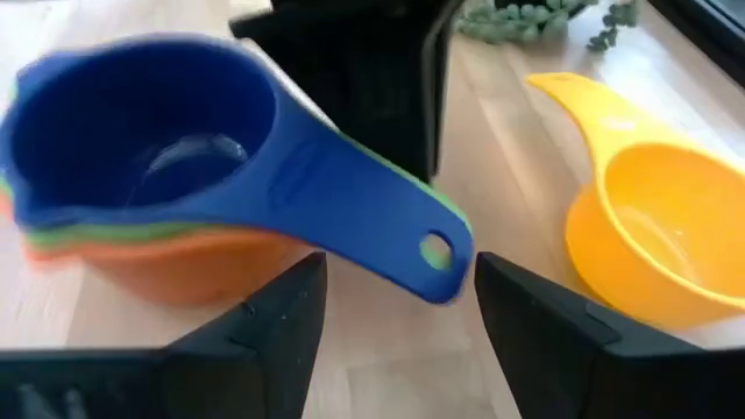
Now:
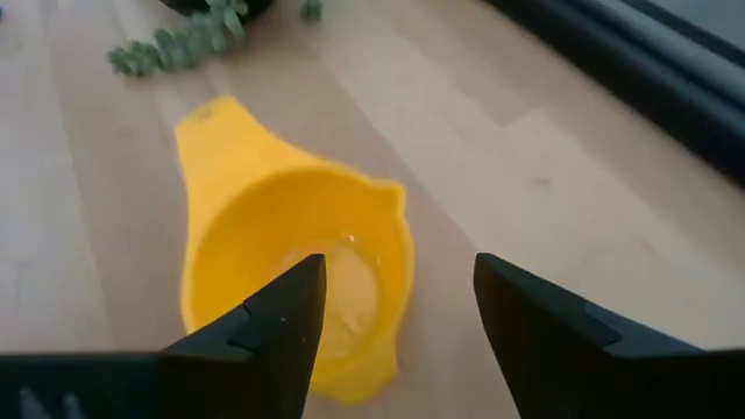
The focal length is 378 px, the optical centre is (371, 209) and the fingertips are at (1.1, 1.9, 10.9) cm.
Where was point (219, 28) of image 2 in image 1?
[539, 23]
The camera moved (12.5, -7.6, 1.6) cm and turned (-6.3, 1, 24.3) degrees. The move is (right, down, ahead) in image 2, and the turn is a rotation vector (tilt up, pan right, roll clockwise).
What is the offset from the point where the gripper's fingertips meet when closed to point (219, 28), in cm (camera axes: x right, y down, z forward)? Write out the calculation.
In image 1: (539, 23)
Lens distortion: small
Corrected for the turn = (539, 23) rotated by (6.3, -1, -24.3) degrees = (437, -86)
Disparity in x = 437 - 219 = 218 px
Pixels from centre = 437 - 371 = 66 px
Depth = (focal length * move right - pixels from centre * move ahead) / disparity = (378 * 12.5 - 66 * 1.6) / 218 = (4725 - 105.6) / 218 = 4619.4 / 218 = 21.2 cm
Right of the camera ~ -8.6 cm
Down from the camera ~ -10.2 cm
From the fingertips = (right, down, depth) - fingertips = (-8.6, -10.2, 21.2) - (1.1, 1.9, 10.9) = (-9.7, -12.1, 10.3) cm
Would closing now pinch that exact spot? no
